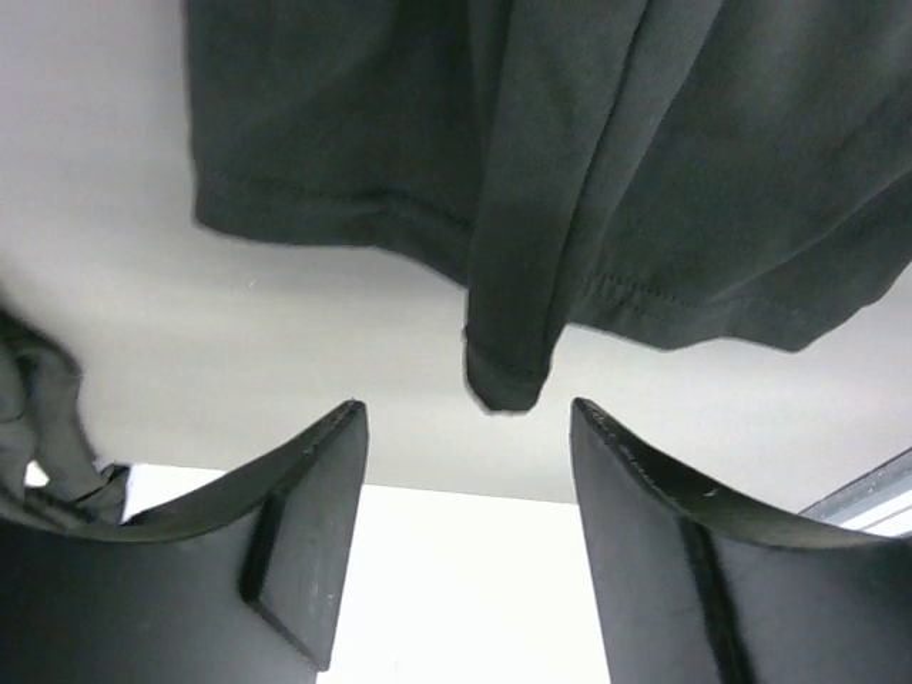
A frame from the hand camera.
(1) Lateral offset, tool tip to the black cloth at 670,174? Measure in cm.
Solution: Looks like 5.1 cm to the right.
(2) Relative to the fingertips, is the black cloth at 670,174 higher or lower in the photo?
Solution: In the photo, the black cloth at 670,174 appears higher than the fingertips.
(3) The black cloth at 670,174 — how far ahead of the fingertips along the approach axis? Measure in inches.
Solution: About 1.7 in along the axis.
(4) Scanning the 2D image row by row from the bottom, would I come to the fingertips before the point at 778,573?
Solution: No.
